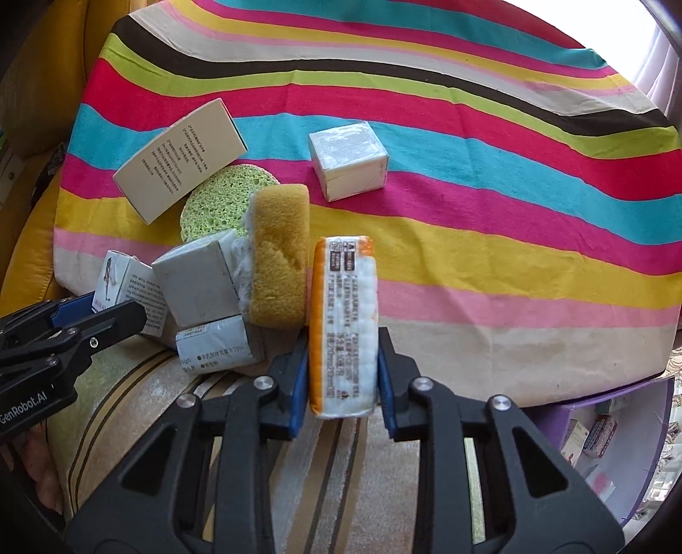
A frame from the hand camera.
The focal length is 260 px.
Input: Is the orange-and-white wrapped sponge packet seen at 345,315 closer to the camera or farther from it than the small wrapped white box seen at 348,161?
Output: closer
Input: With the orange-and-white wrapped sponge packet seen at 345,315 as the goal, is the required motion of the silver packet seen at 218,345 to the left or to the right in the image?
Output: right
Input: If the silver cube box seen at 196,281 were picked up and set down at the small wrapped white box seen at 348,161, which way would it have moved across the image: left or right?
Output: right
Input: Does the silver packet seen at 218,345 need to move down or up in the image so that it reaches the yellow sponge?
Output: up
